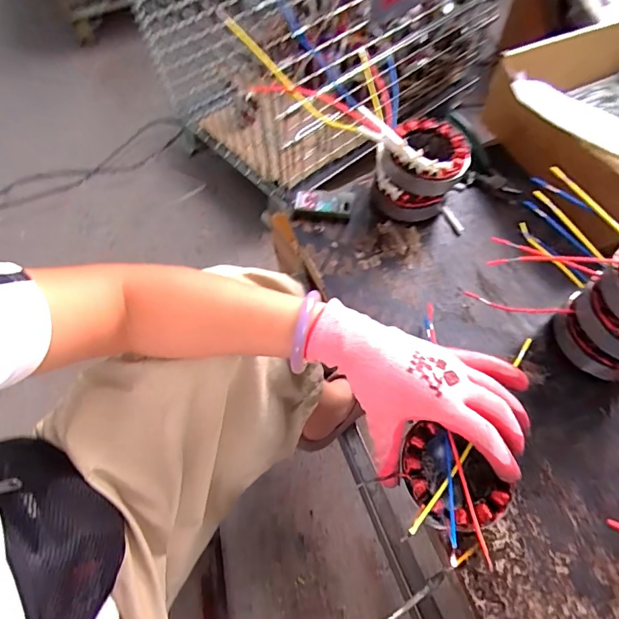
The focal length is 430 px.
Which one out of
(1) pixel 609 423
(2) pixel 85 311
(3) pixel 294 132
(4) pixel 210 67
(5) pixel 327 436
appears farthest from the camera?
(4) pixel 210 67

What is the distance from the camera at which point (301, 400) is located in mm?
577

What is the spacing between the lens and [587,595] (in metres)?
0.326

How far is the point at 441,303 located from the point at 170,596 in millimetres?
416

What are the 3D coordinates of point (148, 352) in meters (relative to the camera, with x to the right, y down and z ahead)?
(-0.142, 0.038, 0.376)

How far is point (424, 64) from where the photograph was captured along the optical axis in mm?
1115

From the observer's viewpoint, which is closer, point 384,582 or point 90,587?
point 90,587

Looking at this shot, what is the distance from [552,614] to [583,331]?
9.09 inches

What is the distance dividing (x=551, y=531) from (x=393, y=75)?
41.33 inches

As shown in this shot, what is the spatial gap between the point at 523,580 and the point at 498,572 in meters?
0.019

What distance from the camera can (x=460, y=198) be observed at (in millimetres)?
513

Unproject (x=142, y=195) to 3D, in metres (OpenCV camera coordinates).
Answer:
(-0.541, -0.370, 1.378)

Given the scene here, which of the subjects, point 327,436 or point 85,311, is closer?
point 85,311

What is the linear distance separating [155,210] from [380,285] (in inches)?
44.45

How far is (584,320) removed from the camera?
38.4 centimetres

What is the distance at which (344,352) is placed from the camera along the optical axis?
32.5 centimetres

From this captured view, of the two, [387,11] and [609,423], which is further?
[387,11]

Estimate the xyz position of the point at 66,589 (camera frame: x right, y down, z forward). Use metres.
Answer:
(-0.182, 0.209, 0.318)

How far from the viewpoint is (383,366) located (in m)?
0.322

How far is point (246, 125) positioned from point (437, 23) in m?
0.527

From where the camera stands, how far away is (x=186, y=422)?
39.4cm

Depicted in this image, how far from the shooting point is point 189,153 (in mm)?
1382

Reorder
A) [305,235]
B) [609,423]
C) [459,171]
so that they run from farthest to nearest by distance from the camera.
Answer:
[305,235]
[459,171]
[609,423]
